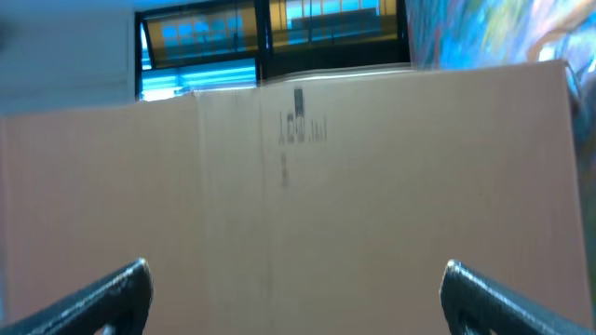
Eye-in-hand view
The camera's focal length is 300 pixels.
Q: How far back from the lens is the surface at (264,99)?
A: 0.707 m
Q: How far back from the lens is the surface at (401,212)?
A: 0.660 m
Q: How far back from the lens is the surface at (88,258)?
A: 0.774 m
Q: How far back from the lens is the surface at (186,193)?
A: 0.731 m
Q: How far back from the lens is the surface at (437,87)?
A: 0.659 m
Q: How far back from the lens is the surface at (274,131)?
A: 0.702 m
